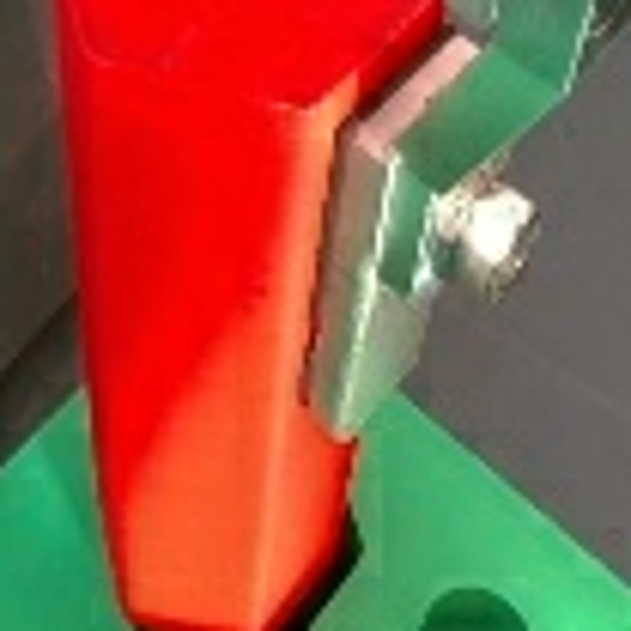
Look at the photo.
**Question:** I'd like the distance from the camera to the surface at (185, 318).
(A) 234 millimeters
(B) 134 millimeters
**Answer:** (B) 134 millimeters

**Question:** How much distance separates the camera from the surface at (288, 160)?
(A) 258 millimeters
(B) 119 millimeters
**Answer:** (B) 119 millimeters

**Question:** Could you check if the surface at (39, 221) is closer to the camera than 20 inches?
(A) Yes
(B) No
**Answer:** (A) Yes

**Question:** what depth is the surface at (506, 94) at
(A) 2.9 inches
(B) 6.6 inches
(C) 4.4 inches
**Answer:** (C) 4.4 inches

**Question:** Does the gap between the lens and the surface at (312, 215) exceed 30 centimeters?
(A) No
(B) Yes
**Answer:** (A) No

